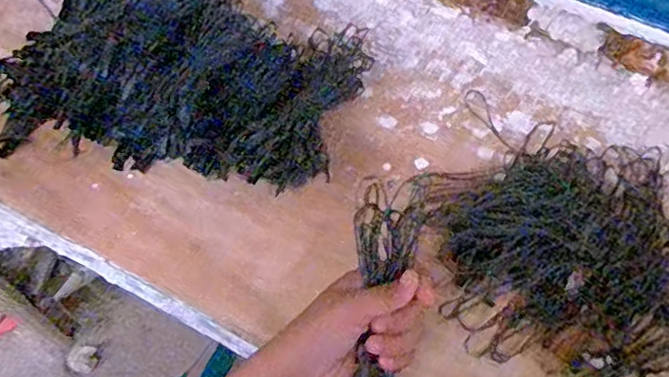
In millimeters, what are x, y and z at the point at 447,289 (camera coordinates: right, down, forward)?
(85, 76, 463)

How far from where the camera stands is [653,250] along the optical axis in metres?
0.49

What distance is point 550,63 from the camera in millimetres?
595

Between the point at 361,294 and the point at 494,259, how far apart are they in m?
0.12

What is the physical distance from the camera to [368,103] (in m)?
0.56

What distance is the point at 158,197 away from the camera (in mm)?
498

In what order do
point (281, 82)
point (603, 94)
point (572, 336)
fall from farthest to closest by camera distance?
point (603, 94) > point (281, 82) > point (572, 336)

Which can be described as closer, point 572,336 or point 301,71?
point 572,336

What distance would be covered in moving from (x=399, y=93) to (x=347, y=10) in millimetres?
116

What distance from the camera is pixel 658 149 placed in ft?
1.80

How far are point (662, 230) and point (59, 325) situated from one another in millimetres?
1099

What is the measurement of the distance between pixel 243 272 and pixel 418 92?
23.7 cm

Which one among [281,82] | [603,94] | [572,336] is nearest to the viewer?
[572,336]

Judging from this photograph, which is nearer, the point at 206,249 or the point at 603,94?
the point at 206,249

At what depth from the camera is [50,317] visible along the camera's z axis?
1196 millimetres

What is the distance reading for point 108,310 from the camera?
1.23 m

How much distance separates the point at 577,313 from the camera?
1.510 ft

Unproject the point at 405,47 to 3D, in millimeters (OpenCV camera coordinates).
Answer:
(71, -140, 597)

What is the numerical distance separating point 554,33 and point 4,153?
0.52 meters

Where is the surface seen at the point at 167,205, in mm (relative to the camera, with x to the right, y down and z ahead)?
(-139, 14, 497)

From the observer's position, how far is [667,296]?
1.553ft

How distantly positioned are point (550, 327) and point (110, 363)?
992 millimetres

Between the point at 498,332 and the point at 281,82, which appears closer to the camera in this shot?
the point at 498,332
